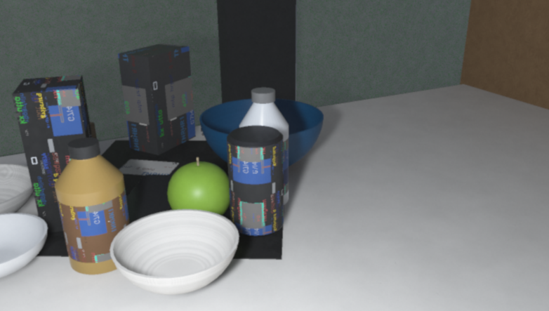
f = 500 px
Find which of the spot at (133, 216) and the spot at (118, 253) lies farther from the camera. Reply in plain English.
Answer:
Probably the spot at (133, 216).
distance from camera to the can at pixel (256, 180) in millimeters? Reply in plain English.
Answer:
The depth is 565 millimetres.
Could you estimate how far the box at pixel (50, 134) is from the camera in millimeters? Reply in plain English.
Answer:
Its depth is about 568 millimetres.
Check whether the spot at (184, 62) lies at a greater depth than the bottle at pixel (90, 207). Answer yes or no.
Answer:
Yes.
